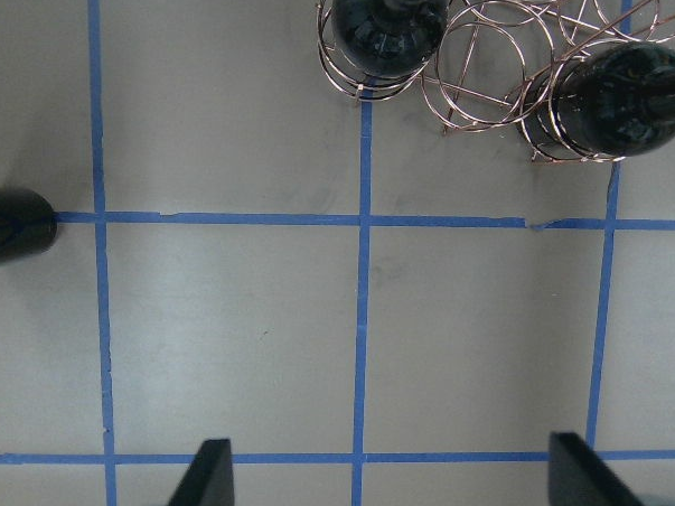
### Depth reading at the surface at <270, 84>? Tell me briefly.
The depth of the surface at <270, 84> is 466 mm.

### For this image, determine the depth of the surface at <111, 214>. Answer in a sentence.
The surface at <111, 214> has a depth from the camera of 480 mm.

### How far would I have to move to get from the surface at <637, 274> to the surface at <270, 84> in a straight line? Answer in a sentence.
From the surface at <637, 274> to the surface at <270, 84> it is 395 mm.

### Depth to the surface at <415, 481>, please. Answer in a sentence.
The surface at <415, 481> has a depth from the camera of 523 mm.

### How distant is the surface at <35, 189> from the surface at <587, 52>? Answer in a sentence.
The surface at <587, 52> and the surface at <35, 189> sit about 518 mm from each other.

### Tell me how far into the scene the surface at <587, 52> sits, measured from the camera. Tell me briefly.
The scene depth at the surface at <587, 52> is 464 mm.

